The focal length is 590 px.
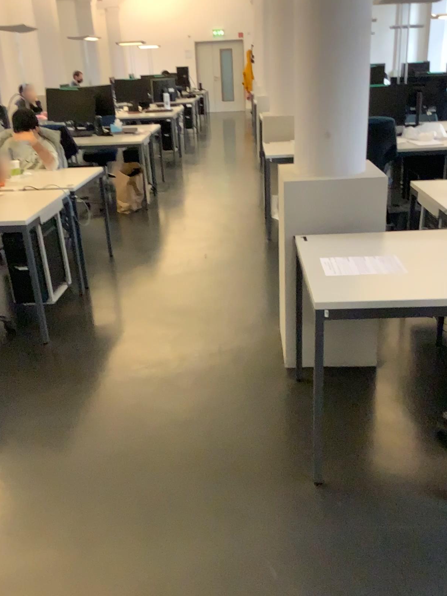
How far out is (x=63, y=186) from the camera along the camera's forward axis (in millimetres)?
3855

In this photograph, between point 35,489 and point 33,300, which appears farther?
point 33,300

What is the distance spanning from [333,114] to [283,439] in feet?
4.70

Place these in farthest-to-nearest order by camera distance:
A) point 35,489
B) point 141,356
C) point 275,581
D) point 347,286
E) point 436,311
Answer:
point 141,356
point 35,489
point 347,286
point 436,311
point 275,581

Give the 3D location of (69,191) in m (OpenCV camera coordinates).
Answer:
(-1.00, -0.69, 3.85)

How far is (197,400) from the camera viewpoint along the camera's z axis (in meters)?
2.79

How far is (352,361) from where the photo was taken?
292 cm

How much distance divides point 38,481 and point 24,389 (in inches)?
30.7

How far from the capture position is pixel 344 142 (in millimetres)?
2665

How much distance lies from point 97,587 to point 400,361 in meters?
1.90

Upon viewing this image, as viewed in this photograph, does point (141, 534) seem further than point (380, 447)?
No

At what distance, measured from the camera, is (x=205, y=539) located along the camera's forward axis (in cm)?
196

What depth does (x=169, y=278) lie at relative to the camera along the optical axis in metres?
4.42

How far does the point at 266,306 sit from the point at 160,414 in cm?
135

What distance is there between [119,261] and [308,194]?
2.47 m

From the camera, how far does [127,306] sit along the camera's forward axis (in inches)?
155

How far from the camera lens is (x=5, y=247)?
3.38 meters

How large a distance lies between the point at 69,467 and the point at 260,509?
797 millimetres

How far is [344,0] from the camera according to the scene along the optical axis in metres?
2.47

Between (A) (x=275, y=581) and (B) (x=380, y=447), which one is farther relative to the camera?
(B) (x=380, y=447)

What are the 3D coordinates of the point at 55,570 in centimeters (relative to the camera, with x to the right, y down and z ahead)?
(-53, 86, 187)

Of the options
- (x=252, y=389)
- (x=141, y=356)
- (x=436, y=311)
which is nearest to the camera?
(x=436, y=311)

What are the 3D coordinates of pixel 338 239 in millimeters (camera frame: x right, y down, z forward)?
(499, -253, 2546)
